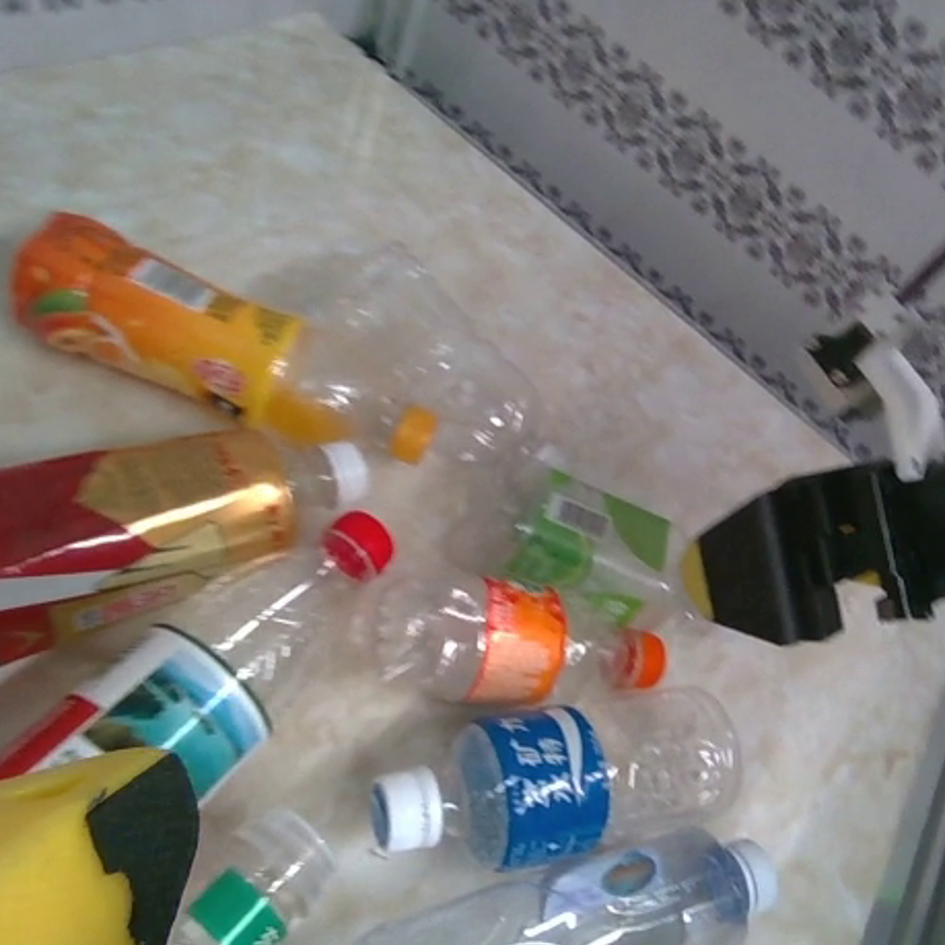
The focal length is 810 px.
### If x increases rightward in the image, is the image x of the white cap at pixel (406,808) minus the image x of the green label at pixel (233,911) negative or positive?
Positive.

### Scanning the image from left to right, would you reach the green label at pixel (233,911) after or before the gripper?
Before.

